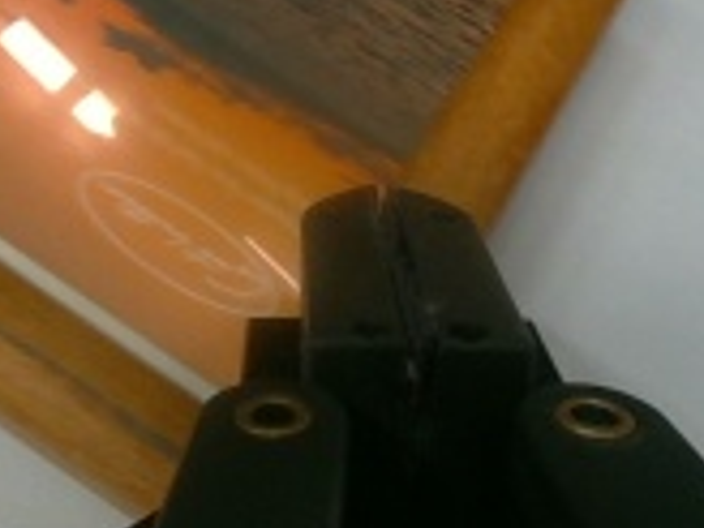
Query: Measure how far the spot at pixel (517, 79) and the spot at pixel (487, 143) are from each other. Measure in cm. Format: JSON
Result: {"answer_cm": 1.2}
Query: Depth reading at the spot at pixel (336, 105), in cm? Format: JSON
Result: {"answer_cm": 11.5}
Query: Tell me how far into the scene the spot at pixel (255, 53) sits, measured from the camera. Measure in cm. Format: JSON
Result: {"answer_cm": 11.6}
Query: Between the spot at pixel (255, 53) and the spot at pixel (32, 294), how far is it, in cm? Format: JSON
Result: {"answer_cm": 4.2}
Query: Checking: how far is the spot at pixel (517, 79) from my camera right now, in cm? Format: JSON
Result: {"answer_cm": 12.6}
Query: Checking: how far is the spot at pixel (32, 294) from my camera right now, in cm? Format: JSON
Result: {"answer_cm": 9.6}
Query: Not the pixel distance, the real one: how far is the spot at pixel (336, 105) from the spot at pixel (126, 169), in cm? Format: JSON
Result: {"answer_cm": 2.8}
